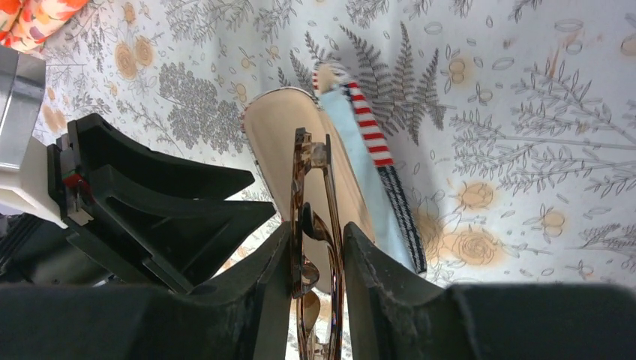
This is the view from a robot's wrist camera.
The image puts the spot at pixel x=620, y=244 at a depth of 7.1 inches.
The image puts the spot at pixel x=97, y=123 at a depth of 7.6 inches.
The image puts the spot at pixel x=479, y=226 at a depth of 8.6 inches.
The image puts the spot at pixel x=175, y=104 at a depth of 13.6 inches.
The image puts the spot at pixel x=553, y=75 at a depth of 6.7 inches.
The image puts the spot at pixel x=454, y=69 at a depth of 7.7 inches.
